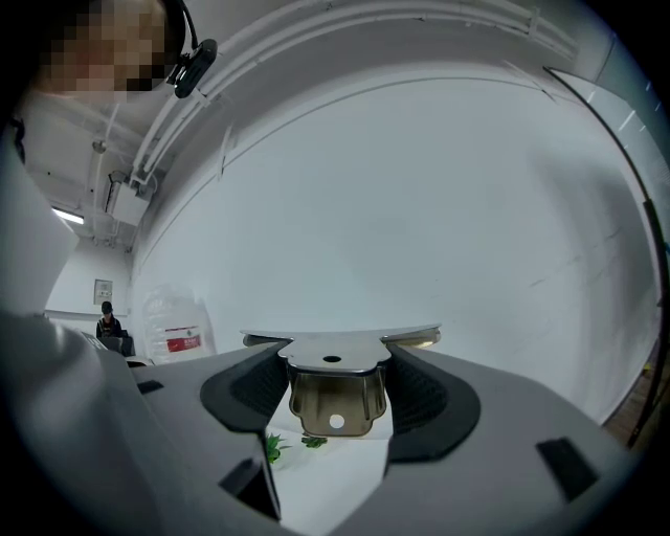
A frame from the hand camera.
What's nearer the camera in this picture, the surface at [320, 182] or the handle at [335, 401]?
the handle at [335, 401]

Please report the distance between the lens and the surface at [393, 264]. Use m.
~0.421 metres

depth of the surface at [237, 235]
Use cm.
~66.0 centimetres

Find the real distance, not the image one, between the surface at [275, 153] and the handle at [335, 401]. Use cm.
~94.4 centimetres

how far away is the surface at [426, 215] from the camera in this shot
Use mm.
~408 millimetres

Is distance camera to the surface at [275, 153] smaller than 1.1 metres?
yes

